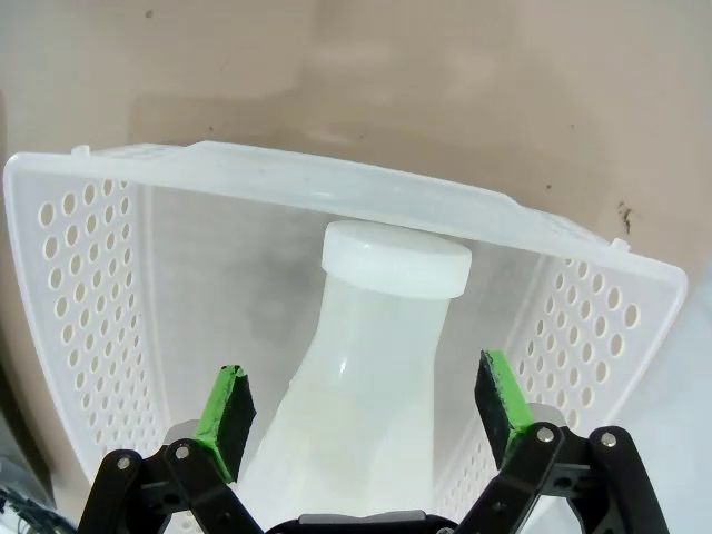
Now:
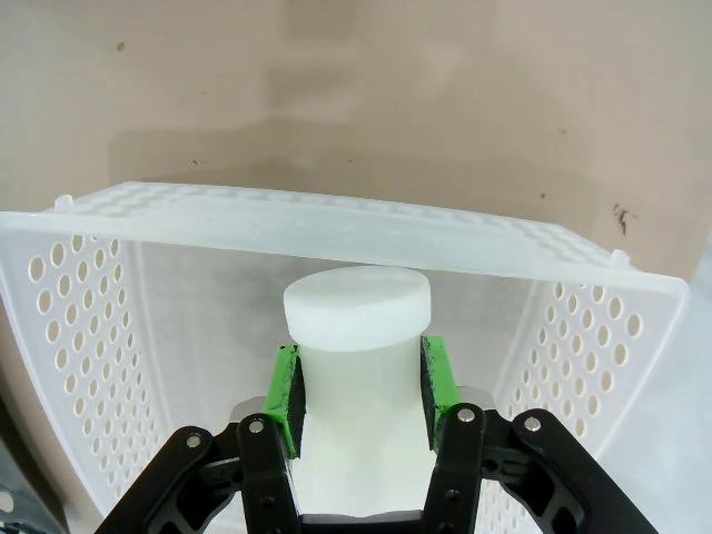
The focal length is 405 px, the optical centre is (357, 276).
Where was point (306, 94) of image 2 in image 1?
[324, 69]
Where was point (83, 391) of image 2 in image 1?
[80, 343]
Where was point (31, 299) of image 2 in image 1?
[38, 243]
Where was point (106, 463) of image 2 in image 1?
[94, 420]
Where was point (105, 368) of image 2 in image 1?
[103, 324]
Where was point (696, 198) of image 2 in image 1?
[702, 205]
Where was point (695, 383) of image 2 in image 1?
[691, 395]
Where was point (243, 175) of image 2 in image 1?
[256, 144]
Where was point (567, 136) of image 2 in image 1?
[576, 130]
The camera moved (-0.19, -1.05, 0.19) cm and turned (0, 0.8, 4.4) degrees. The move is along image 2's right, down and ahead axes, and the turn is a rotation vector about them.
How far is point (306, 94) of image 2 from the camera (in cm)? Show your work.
Match in image 1: (324, 69)
Lens distortion: too large to triangulate
Depth by eye ≈ 14.3 cm
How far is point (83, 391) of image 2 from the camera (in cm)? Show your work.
Match in image 1: (80, 343)
Lens distortion: too large to triangulate
Depth by eye ≈ 13.4 cm
